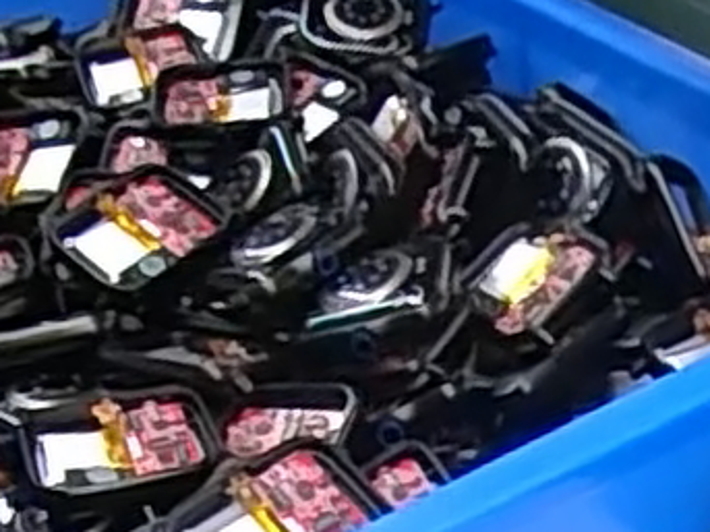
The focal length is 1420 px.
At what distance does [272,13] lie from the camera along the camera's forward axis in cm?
50.3

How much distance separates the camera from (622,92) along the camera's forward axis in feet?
1.425

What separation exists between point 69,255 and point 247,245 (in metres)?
0.049

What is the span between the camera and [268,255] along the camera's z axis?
1.259ft

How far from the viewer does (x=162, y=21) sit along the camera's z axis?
1.696ft

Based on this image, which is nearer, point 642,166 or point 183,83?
point 642,166

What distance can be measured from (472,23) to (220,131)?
97 millimetres

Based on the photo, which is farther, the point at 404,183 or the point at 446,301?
the point at 404,183

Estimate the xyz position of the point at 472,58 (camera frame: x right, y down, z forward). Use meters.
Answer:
(0.039, -0.068, 0.477)

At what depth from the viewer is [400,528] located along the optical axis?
263mm

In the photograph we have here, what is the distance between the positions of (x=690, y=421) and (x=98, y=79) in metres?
0.274

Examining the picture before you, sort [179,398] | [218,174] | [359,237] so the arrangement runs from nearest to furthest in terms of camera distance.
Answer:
[179,398]
[359,237]
[218,174]

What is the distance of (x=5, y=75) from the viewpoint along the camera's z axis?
0.507 metres

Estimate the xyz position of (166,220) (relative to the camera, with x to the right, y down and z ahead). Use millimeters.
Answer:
(-53, -13, 403)

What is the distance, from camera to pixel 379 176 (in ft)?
1.305

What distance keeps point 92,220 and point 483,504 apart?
0.580 ft

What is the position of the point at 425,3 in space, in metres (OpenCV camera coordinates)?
(0.024, -0.090, 0.495)

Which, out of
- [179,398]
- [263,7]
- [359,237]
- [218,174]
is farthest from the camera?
[263,7]

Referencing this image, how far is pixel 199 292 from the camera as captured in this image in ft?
1.258

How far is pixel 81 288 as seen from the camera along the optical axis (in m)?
0.392

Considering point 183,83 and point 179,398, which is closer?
point 179,398

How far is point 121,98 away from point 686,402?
0.259 metres

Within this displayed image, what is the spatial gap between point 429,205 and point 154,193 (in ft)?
0.262
